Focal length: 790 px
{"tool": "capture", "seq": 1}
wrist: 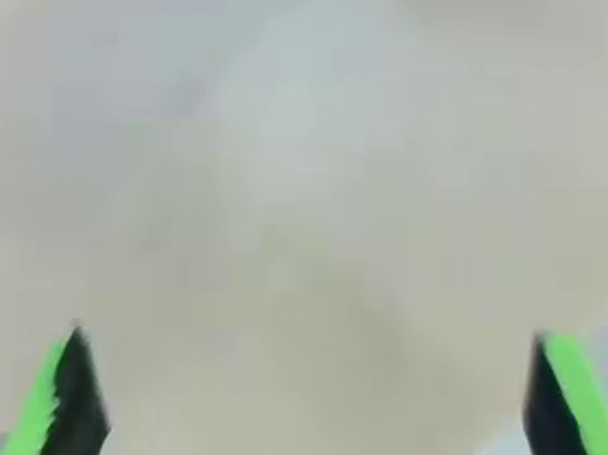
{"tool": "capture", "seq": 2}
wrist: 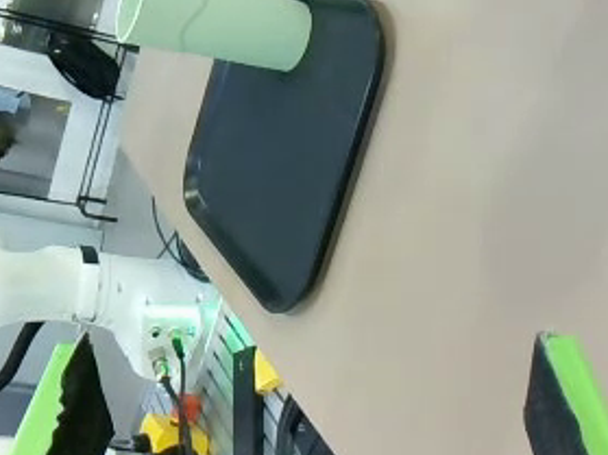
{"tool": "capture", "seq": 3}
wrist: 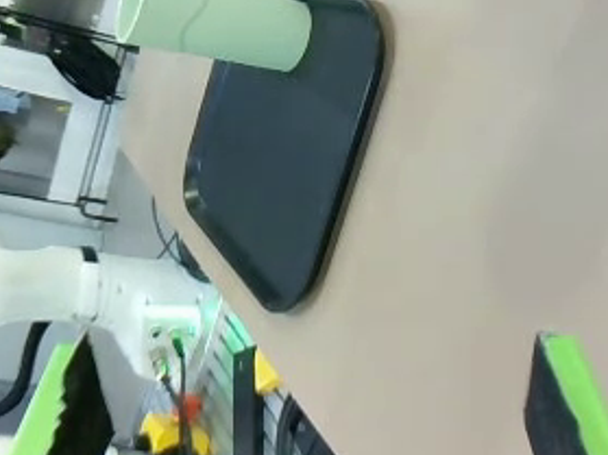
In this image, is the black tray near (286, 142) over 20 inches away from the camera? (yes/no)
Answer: yes
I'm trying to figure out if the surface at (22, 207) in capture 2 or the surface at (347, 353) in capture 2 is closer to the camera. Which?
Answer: surface at (347, 353) in capture 2
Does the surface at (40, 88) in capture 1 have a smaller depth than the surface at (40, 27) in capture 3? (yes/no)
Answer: yes
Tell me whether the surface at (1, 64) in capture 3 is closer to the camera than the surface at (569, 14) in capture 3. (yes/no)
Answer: no
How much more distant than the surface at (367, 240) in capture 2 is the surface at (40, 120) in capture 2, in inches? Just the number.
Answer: 146.6
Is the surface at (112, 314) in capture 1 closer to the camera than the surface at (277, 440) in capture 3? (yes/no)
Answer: yes
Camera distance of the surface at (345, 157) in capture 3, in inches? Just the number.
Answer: 22.8
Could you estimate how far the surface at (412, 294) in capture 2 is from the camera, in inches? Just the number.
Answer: 19.8
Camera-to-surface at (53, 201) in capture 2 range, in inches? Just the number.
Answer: 175.0
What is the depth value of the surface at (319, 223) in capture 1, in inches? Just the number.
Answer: 12.4
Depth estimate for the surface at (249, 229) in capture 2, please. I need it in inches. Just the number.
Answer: 28.7
